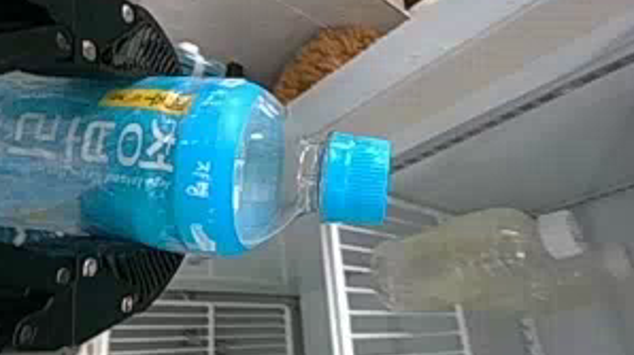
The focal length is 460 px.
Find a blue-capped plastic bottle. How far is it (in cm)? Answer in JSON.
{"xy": [154, 162], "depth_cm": 14.2}
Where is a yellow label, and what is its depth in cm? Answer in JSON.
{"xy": [167, 100], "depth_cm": 15.0}
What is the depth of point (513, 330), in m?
0.57
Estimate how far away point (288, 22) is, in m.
1.27
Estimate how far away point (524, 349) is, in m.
0.56
